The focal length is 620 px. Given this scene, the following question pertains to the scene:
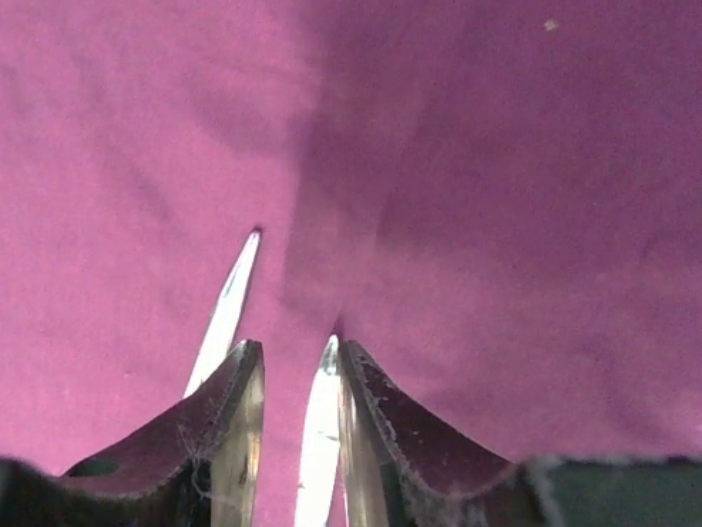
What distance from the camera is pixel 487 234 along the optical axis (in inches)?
6.08

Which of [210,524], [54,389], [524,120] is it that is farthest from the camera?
[54,389]

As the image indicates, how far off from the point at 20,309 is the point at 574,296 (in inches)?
6.51

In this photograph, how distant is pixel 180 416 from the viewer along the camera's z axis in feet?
0.304

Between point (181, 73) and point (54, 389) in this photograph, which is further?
point (54, 389)

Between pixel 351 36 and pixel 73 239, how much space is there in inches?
3.91

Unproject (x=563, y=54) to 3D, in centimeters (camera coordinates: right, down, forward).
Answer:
(4.4, -4.4, 13.4)

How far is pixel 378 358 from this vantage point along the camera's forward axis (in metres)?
0.176

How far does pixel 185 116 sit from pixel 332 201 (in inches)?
1.69

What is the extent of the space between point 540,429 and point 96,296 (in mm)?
137

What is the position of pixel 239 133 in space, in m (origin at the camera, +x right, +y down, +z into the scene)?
(-0.028, -0.033, 0.153)

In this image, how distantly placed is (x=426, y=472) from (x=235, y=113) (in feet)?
0.351

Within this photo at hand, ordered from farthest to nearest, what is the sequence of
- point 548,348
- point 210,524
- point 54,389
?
point 54,389 > point 548,348 > point 210,524

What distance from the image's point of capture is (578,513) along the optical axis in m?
0.032

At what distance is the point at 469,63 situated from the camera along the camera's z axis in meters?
0.138

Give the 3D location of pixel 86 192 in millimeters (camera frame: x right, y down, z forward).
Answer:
(-75, -20, 168)

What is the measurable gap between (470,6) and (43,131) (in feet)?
0.373

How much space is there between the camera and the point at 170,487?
0.060m

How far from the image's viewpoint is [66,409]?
0.678 feet

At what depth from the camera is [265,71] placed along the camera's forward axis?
0.477ft

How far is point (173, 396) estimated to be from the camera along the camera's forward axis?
0.196 meters

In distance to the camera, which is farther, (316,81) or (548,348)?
(548,348)

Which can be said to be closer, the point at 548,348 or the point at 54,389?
the point at 548,348
